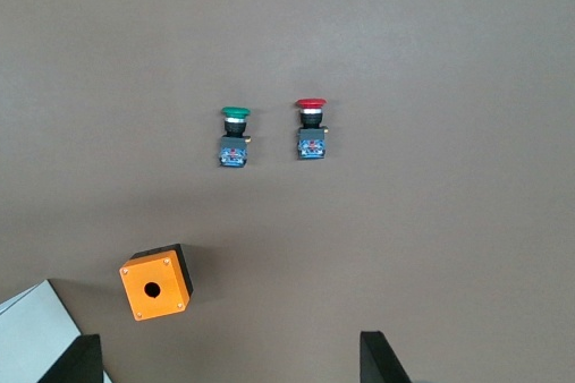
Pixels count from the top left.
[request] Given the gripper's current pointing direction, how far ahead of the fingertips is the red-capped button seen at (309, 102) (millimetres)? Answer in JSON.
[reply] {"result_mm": 426}
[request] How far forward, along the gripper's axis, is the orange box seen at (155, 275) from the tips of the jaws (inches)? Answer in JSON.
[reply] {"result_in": 16.2}
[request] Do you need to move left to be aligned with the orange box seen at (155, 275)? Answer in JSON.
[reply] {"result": true}
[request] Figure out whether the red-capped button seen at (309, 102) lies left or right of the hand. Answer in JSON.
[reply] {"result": "right"}
